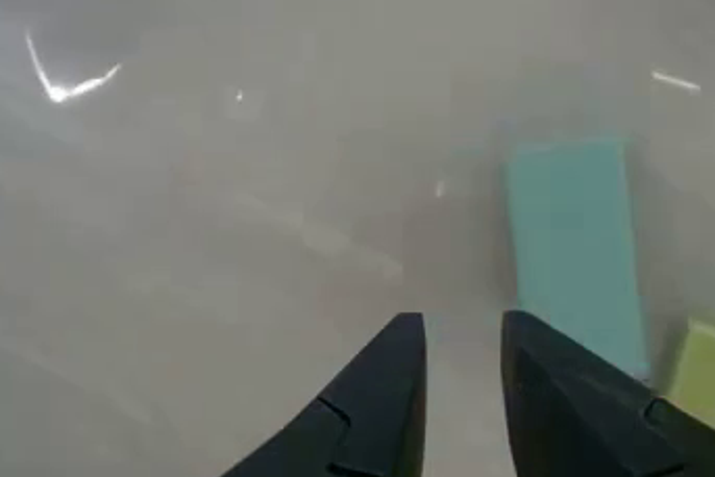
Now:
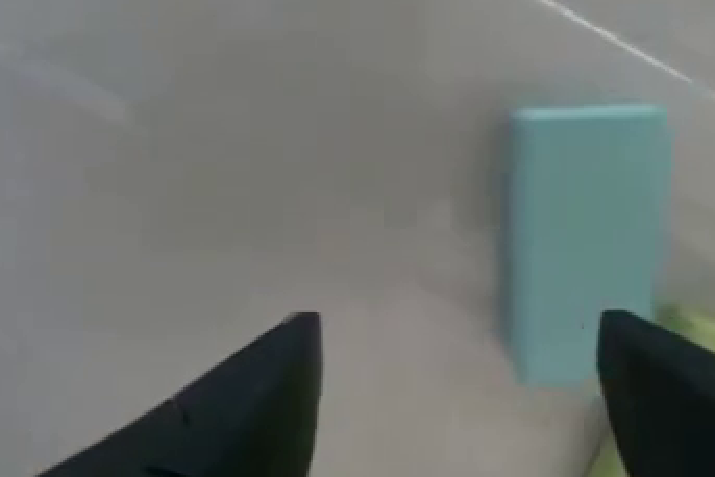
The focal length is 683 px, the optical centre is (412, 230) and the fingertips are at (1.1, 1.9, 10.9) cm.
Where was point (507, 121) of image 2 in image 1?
[502, 163]
